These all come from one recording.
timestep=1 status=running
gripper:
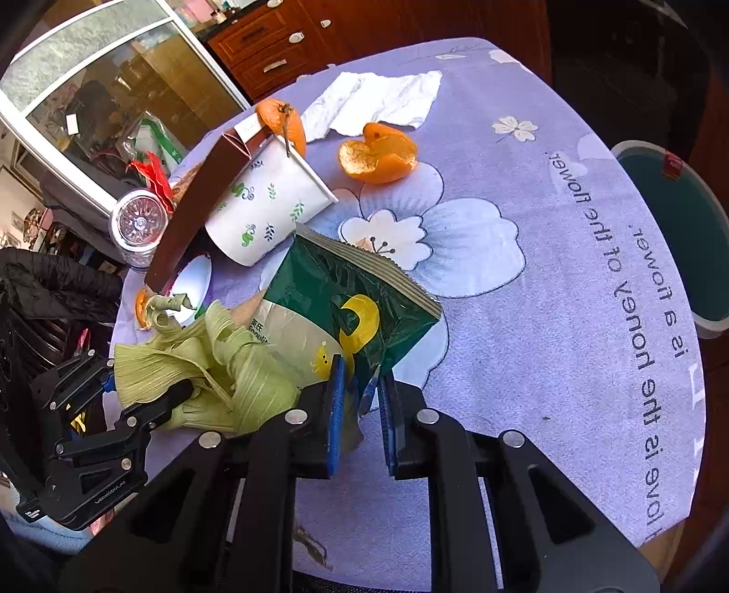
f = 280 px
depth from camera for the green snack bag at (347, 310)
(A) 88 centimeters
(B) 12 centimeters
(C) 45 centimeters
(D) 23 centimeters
(B)

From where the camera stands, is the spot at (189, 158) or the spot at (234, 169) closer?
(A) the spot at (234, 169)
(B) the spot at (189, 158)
(A)

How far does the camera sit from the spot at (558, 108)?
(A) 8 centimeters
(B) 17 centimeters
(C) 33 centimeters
(B)

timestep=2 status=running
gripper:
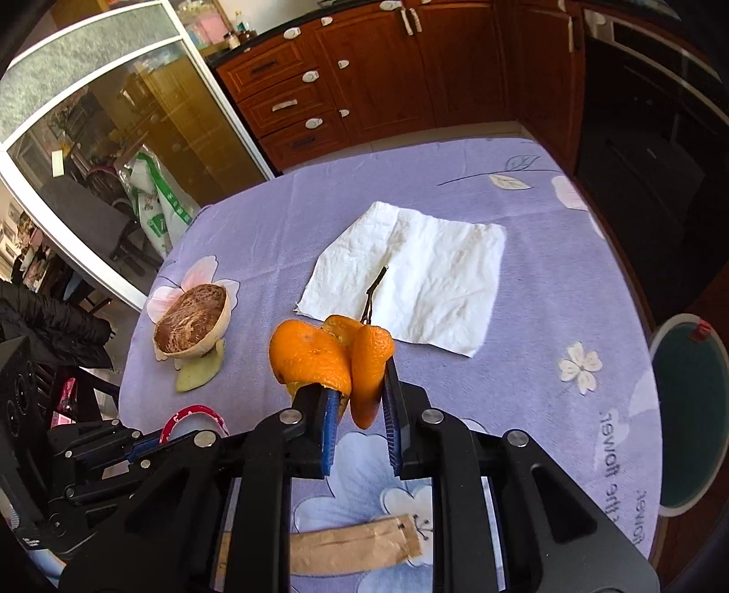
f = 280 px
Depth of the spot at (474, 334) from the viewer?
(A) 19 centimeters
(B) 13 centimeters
(A)

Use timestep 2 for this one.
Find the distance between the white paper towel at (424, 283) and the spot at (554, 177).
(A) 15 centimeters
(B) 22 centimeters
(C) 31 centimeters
(B)

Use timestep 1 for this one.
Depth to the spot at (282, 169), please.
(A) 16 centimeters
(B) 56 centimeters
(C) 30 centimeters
(A)

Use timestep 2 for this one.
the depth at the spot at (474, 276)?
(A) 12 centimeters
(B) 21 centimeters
(B)

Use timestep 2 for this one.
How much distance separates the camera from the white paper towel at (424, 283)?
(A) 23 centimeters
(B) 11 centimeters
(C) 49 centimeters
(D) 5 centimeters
(A)

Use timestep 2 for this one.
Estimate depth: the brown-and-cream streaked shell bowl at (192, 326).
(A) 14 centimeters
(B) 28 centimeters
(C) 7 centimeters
(B)

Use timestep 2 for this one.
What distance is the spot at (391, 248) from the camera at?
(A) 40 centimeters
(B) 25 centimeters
(B)

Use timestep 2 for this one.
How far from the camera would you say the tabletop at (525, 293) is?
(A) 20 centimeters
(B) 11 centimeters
(A)

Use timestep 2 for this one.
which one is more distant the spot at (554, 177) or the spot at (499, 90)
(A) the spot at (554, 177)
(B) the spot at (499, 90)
(B)

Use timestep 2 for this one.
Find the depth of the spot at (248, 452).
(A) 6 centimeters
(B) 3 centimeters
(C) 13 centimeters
(A)

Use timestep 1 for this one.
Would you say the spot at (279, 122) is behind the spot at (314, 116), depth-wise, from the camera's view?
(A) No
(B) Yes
(A)

